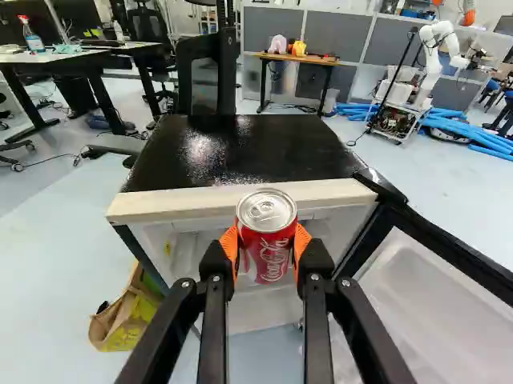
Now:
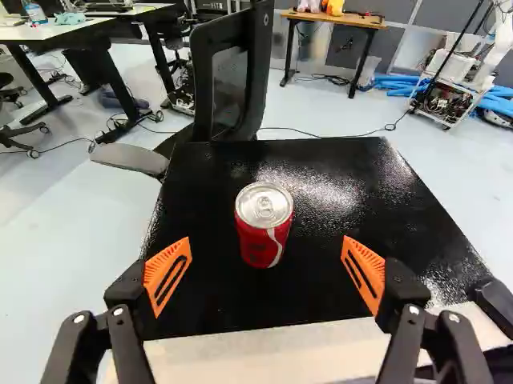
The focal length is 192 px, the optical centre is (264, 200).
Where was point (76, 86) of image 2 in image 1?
[64, 111]
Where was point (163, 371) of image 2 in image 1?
[150, 208]
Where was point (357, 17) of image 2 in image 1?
[317, 57]
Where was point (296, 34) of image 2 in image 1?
[269, 71]
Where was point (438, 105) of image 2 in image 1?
[389, 124]
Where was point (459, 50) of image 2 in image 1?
[400, 79]
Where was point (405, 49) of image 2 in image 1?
[359, 83]
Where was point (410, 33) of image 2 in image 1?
[362, 70]
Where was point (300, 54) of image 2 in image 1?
[273, 87]
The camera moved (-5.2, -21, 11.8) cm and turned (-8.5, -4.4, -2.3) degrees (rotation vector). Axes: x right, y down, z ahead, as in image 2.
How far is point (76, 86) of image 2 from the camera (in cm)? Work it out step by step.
Match in image 1: (64, 111)
Lens distortion: too large to triangulate
Depth ≈ 233.3 cm
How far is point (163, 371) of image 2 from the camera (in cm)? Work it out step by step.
Match in image 1: (150, 208)
Lens distortion: small
With the camera's turn undone = (150, 208) rotated by (8.5, 4.4, 2.3) degrees = (169, 176)
Disparity in y = 176 - 371 = -195 px
Pixels from centre = 176 - 200 = -24 px
Depth = (focal length × move down - pixels from centre × move ahead) / disparity = (192 × (-21) - (-24) × 11.8) / (-195) = (-4032 - (-283.2)) / (-195) = -3748.8 / (-195) = 19.2 cm
